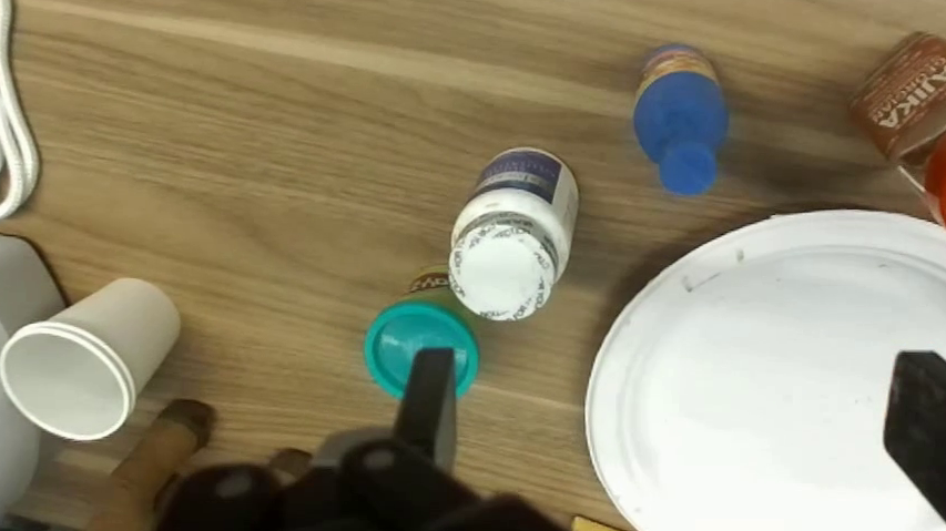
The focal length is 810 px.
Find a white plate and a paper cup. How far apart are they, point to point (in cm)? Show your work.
White plate: at (742, 370), depth ≈ 39.5 cm
Paper cup: at (81, 359), depth ≈ 38.2 cm
Offset in the image plane ≈ 31.4 cm
Depth offset = 39.5 - 38.2 = 1.3 cm
Distance = sqrt(offset in the image plane^2 + depth offset^2) = sqrt(31.4^2 + 1.3^2) = 31.4 cm
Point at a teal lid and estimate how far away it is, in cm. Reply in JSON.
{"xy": [416, 326], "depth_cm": 35.0}
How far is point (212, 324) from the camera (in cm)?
42.8
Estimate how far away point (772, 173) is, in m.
0.352
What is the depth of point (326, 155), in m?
0.377
